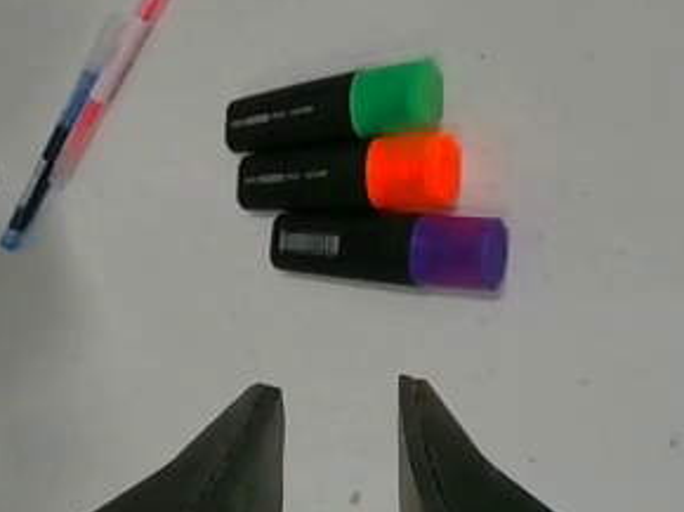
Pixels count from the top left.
Order the spot at <357, 416> and the spot at <666, 258> by distance to the camera: which is closest? Reply in plain English.

The spot at <666, 258> is nearer.

From where this photo was taken, how far away is the spot at <406, 48>, in cm? A rough figure will do. Reply in plain English.

About 37 centimetres.

Could you tell me how far apart the spot at <612, 201> and the spot at <515, 359> really are, in cm? A rough figure will do. Reply in plain English.

Estimated: 6 centimetres.

what depth is the spot at <430, 145> at
Give it in cm. A rough figure will do. Reply in plain English.

It's roughly 34 centimetres from the lens.

The spot at <666, 258> to the spot at <399, 241>, how far, in cm? A rough figure will do. Reply in plain English.

They're about 9 centimetres apart.

